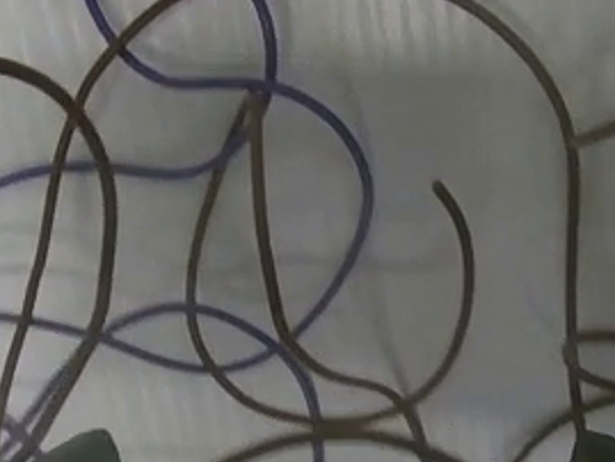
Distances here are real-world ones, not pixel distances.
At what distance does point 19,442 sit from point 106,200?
0.206 ft

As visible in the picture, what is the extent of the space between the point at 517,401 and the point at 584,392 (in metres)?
0.012

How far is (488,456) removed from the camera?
169 millimetres

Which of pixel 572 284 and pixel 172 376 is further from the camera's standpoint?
pixel 172 376

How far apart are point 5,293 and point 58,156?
3.3 centimetres

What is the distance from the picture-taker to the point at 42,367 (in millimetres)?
190

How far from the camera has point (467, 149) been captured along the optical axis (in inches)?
6.05

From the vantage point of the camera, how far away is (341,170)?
16.0 centimetres

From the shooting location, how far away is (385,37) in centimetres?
15.4

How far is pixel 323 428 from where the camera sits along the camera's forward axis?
6.96 inches

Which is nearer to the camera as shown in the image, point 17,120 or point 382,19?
point 382,19

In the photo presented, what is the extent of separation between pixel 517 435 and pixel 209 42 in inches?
3.57

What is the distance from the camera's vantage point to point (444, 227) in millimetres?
158

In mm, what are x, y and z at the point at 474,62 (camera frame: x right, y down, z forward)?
(28, -27, 150)

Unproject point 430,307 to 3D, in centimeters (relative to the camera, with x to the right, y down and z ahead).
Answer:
(2.3, 1.4, 16.3)

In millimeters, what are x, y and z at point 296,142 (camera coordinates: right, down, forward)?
(-1, -15, 161)

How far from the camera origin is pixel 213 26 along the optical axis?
0.160 meters

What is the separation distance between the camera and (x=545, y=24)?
147mm

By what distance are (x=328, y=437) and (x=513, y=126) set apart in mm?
71
